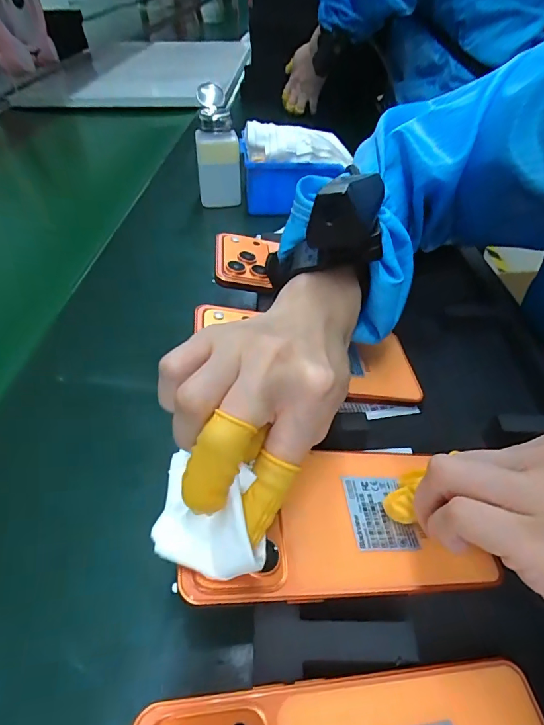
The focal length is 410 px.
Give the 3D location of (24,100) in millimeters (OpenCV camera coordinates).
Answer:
(-491, -520, 818)

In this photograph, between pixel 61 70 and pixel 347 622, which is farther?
pixel 61 70

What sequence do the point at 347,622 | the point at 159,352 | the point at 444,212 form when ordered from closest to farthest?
the point at 347,622 → the point at 444,212 → the point at 159,352

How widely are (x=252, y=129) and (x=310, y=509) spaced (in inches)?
16.94

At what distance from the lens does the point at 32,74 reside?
0.93m

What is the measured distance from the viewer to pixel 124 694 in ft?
0.62

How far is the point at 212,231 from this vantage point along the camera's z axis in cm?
47.4

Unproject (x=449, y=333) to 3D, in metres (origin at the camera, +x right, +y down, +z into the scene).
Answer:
(0.146, -0.024, 0.341)

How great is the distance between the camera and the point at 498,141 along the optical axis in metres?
0.26

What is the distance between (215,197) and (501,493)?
0.47 m

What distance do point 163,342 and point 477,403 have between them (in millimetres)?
256

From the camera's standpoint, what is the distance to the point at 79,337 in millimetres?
339

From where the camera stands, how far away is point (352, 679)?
16.7 cm

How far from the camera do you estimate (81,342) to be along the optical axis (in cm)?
33.6

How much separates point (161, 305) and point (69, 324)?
0.260ft

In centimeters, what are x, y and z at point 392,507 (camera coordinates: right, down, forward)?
(6.3, 7.5, 21.4)

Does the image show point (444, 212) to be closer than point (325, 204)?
No

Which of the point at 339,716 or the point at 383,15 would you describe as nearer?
the point at 339,716

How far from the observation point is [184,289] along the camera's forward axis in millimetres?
393

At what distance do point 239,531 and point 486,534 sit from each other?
95 millimetres

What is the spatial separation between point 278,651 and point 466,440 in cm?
18.7

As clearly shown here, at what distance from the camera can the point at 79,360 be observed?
326 millimetres

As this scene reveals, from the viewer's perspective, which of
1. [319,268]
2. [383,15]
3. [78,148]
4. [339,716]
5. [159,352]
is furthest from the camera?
[78,148]
